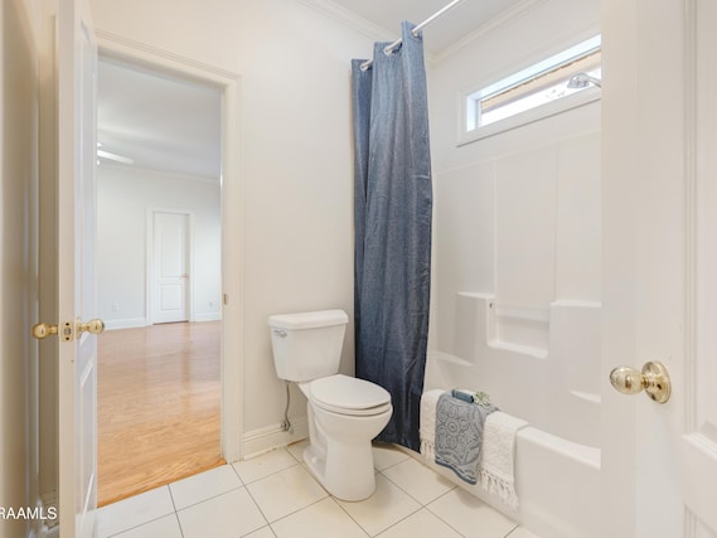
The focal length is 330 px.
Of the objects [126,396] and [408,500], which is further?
[126,396]

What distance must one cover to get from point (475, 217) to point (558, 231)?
50 cm

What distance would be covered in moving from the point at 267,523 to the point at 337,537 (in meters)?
0.29

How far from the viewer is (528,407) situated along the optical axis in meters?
1.83

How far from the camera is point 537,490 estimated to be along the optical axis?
1280mm

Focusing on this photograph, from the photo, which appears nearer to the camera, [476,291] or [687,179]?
[687,179]

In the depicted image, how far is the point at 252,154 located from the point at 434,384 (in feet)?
5.81

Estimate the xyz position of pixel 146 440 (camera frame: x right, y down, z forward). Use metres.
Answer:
(-1.26, 1.01, 1.89)

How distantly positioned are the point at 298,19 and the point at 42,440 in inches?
95.2

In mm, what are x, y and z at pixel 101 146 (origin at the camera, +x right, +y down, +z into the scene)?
(-3304, -1570, 4066)

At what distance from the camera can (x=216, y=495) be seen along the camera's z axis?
1.45 m

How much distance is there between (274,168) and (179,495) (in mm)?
1676

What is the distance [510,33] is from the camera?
6.75ft

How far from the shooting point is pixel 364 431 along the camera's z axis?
1.40 m

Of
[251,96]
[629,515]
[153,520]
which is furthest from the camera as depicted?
[251,96]

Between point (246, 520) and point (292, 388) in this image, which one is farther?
point (292, 388)

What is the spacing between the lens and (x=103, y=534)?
1226 mm

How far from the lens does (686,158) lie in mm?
471

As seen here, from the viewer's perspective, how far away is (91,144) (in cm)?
121

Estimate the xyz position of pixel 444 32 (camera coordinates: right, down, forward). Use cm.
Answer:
(58, -161, 224)

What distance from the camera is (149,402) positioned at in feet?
7.86

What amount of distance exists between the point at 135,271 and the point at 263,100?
15.2ft

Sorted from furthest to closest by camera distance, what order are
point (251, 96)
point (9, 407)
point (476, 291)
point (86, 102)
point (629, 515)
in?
point (476, 291) > point (251, 96) > point (86, 102) > point (9, 407) > point (629, 515)
